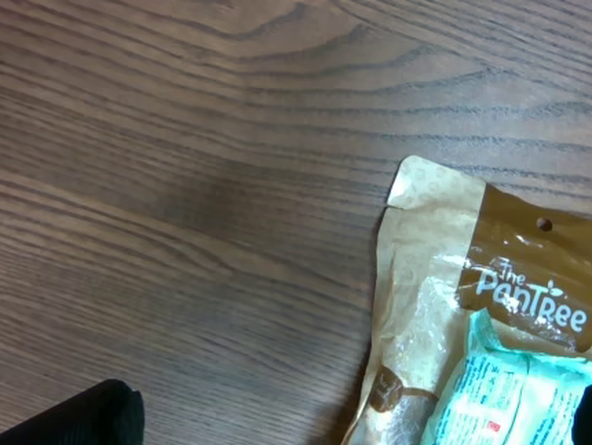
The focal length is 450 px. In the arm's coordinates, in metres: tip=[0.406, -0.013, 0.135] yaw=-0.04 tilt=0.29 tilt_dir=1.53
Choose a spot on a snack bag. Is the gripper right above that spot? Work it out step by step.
Snack bag: pixel (573, 284)
Where the gripper would land: (347, 268)
Gap right in the image ~ 0.106 m
Gap up in the image ~ -0.001 m
Image right, in the arm's axes = (cos(yaw), sin(yaw)) = (cos(-0.04), sin(-0.04)) = (0.999, -0.040)
Image up, in the arm's axes = (-sin(yaw), cos(yaw)) = (0.040, 0.999)
Move = gap right * image right + gap up * image up = 0.106 * (0.999, -0.040) + (-0.001) * (0.040, 0.999) = (0.106, -0.005) m
Goal = tip + move = (0.406, -0.013) + (0.106, -0.005) = (0.512, -0.018) m
Distance to move = sqrt(0.106**2 + (-0.005)**2) = 0.106 m
Lined up (within 0.02 m)? 0.106 >= 0.02, so no
